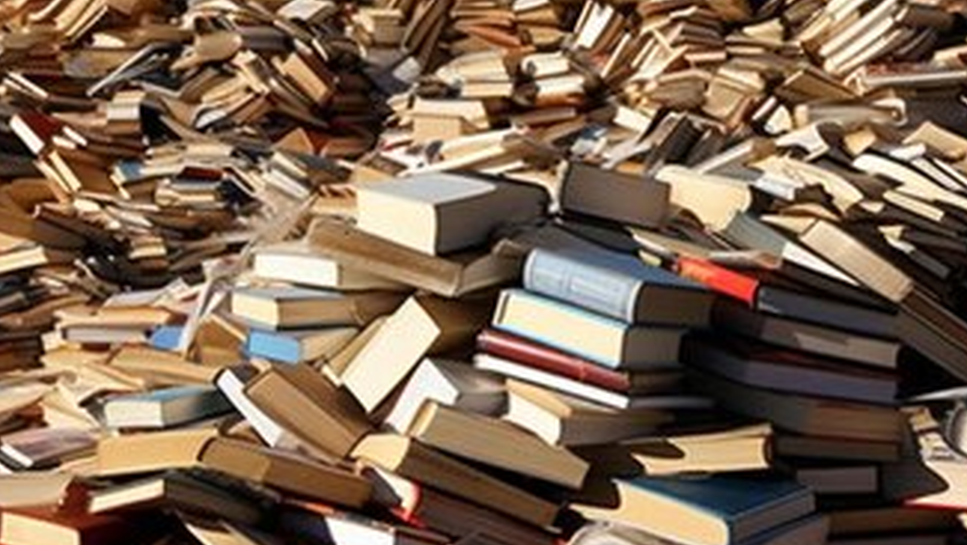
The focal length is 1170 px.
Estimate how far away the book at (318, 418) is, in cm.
339.1
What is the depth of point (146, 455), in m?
3.330
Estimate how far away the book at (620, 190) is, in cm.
396.5
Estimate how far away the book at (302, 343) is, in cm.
366.8
